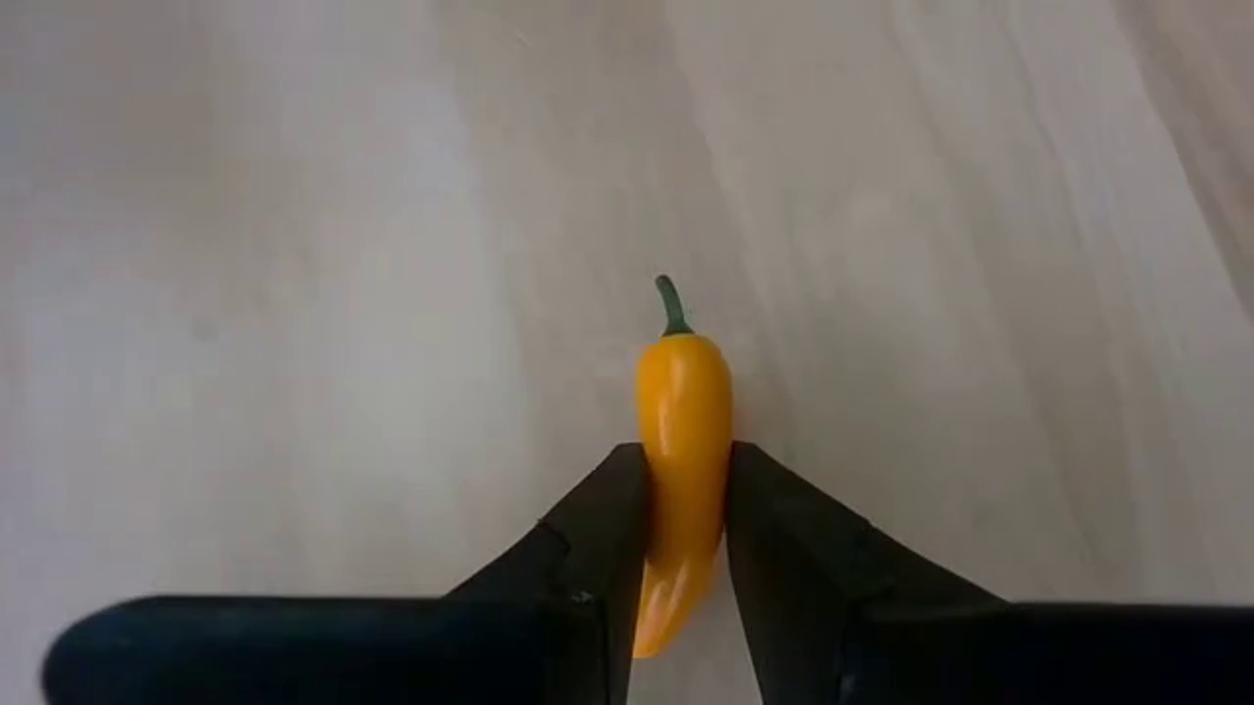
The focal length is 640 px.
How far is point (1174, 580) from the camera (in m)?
0.114
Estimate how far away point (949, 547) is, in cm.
11.4
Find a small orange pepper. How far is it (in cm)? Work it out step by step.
Pixel: (680, 375)
Endpoints: (650, 467), (728, 468)
Apparent span = √((728 − 650)² + (468 − 467)²) = 78 px
True span ≈ 1.2 cm
Depth = focal length × true span ÷ apparent span = 640 × 1.2 ÷ 78 = 9.8 cm
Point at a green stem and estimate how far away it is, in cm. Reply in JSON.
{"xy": [669, 300], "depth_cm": 11.8}
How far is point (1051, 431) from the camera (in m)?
0.118
